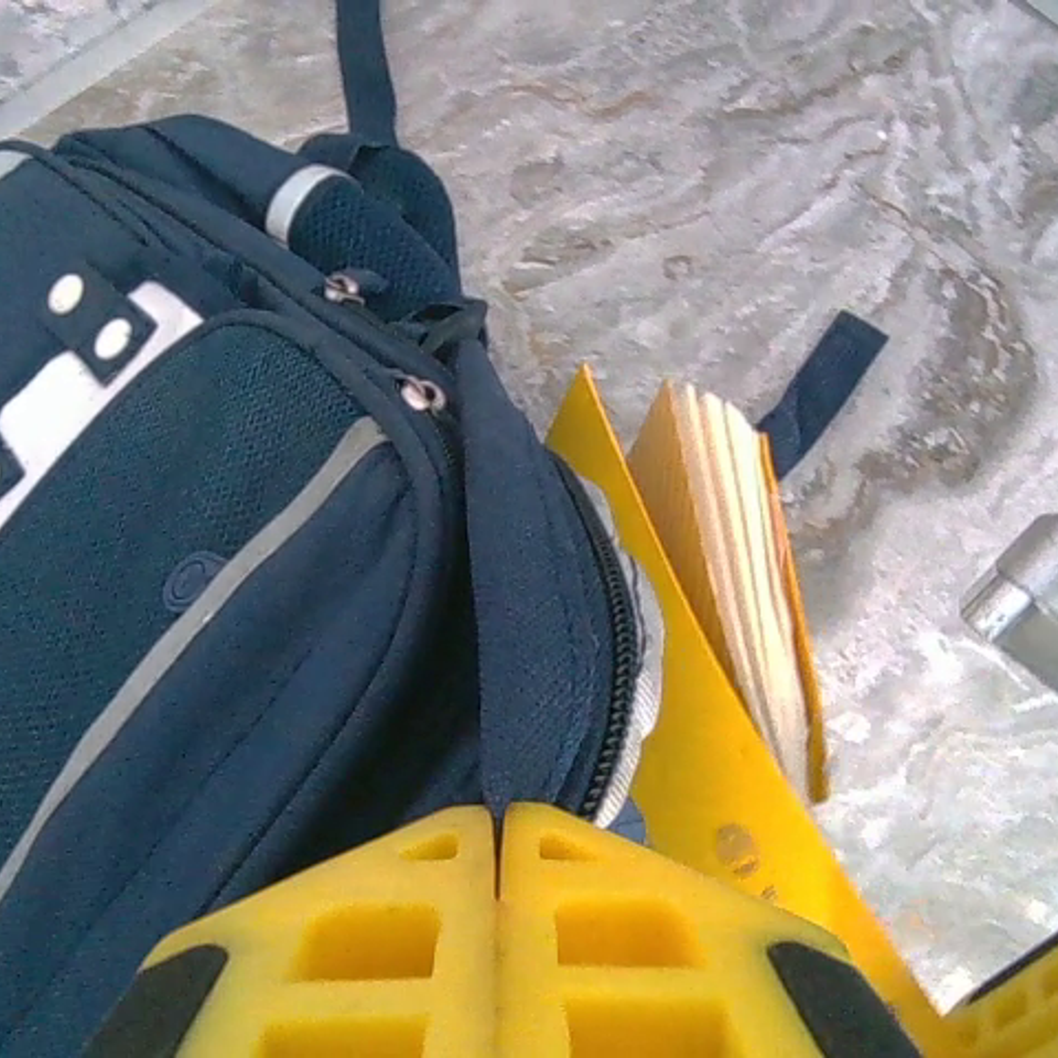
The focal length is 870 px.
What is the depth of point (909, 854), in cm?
31.6
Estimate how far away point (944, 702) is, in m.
0.33
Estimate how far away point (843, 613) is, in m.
0.34
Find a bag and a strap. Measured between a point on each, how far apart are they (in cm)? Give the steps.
Bag: pixel (329, 596), depth ≈ 14.6 cm
Strap: pixel (825, 384), depth ≈ 36.7 cm
Difference in the image plane ≈ 18.7 cm
Depth difference = 36.7 − 14.6 = 22.1 cm
Distance = √(difference in the image plane² + depth difference²) = √(18.7² + 22.1²) = 28.9 cm
